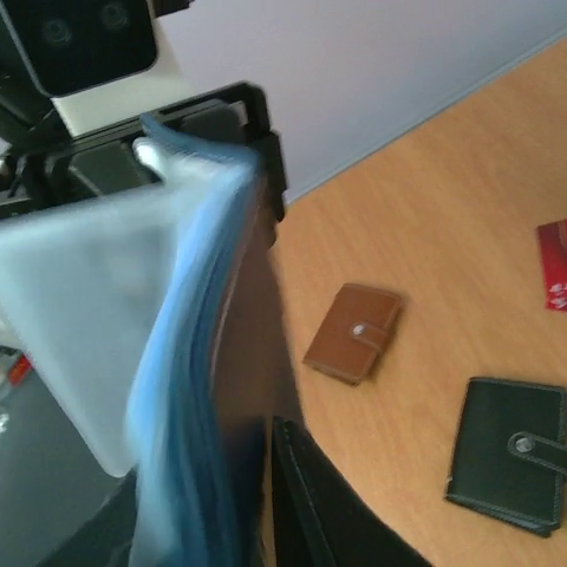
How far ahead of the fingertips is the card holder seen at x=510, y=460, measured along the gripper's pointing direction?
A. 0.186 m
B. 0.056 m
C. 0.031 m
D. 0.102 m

A

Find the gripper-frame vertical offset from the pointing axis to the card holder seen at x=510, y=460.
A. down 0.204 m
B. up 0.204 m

A

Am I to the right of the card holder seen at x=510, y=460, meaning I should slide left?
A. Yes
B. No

B

